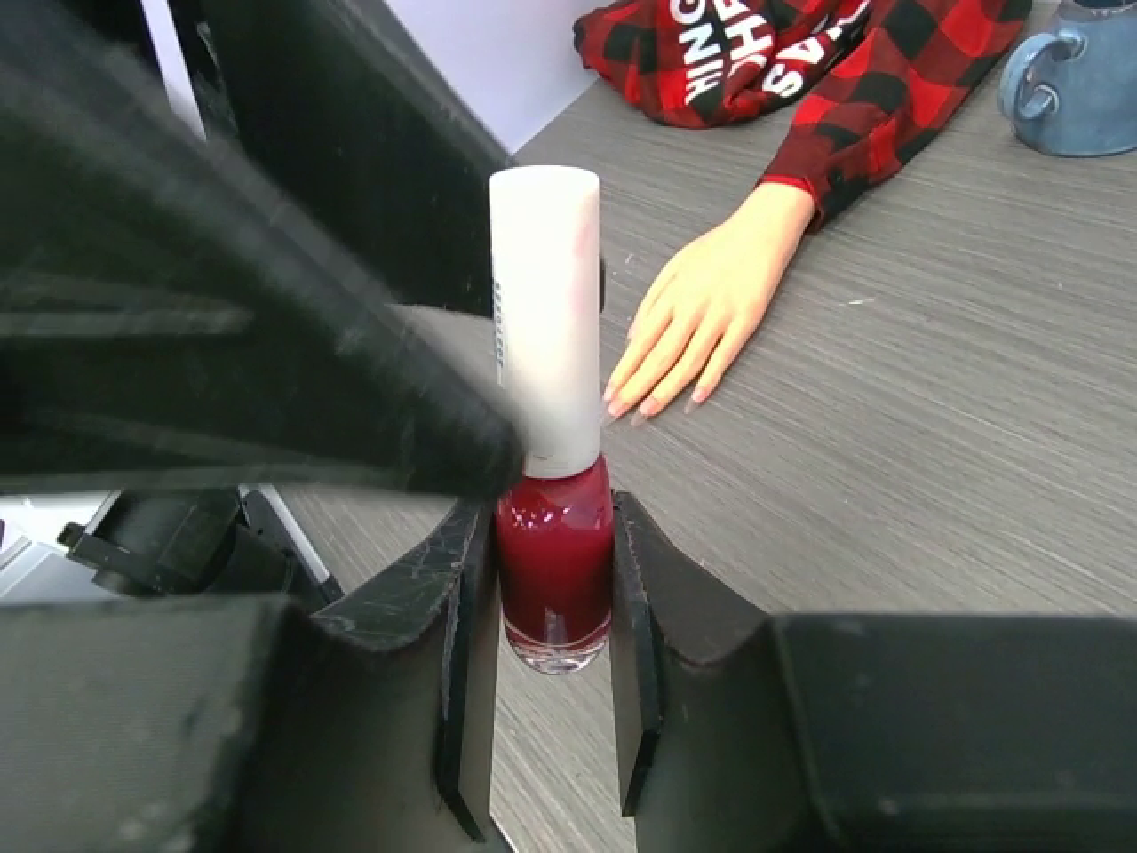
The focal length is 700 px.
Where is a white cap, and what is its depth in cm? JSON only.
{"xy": [542, 205], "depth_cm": 8.7}
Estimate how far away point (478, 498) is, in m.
0.090
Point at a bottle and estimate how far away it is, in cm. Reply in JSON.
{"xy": [555, 519], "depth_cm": 10.7}
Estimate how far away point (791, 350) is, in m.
0.450
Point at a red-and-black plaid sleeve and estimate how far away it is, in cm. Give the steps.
Position in the image: (890, 96)
Edges: (850, 55), (939, 129)
Size in pixels = √((939 - 850)² + (129 - 55)²) = 116 px
Physical size ≈ 8.7 cm
Depth = focal length · physical size / size in pixels = 700 · 8.7 / 116 = 52.5 cm
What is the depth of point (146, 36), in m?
0.118
